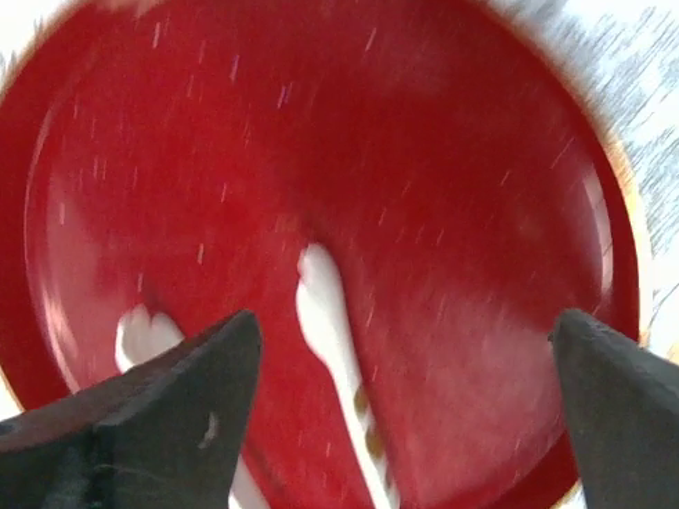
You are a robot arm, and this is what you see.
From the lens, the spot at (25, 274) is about 30.9cm away.
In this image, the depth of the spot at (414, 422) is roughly 29.0cm.
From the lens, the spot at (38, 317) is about 31.5cm away.
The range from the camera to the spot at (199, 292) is 29.6cm.
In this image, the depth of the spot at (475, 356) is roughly 27.4cm.
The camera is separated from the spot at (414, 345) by 27.9cm.
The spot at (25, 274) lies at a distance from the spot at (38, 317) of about 2.3cm.
